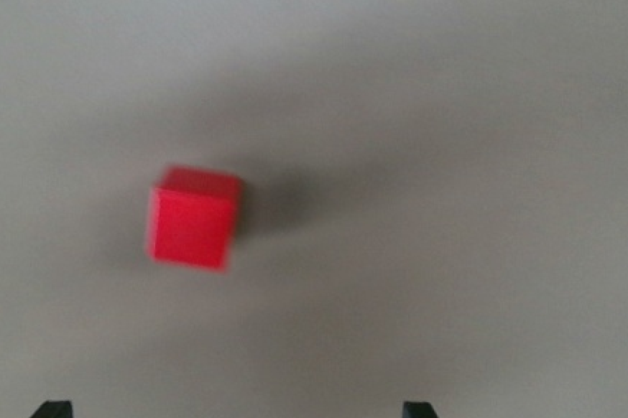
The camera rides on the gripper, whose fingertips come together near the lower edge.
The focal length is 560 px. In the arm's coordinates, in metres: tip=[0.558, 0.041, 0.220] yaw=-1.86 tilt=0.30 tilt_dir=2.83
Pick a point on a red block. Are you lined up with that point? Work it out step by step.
Red block: at (194, 201)
Where the gripper would land: (260, 168)
Error right in the picture: about -0.038 m
Error up in the picture: about -0.004 m
Picture right, in the arm's axes = (cos(yaw), sin(yaw)) = (cos(-1.86), sin(-1.86)) = (-0.285, -0.958)
Picture up, in the arm's axes = (-sin(yaw), cos(yaw)) = (0.958, -0.285)
Move = error right * picture right + error up * picture up = -0.038 * (-0.285, -0.958) + (-0.004) * (0.958, -0.285) = (0.007, 0.038) m
Goal = tip + move = (0.558, 0.041) + (0.007, 0.038) = (0.565, 0.079) m
Distance to move = sqrt(0.007^2 + 0.038^2) = 0.039 m
Lined up (within 0.02 m)? 0.039 >= 0.02, so no
